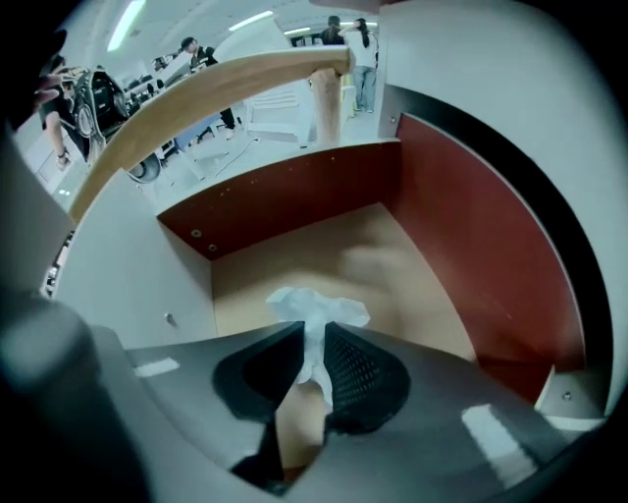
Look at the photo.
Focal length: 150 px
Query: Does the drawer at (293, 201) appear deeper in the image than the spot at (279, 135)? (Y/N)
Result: N
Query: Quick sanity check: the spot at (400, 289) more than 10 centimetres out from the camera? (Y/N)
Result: Y
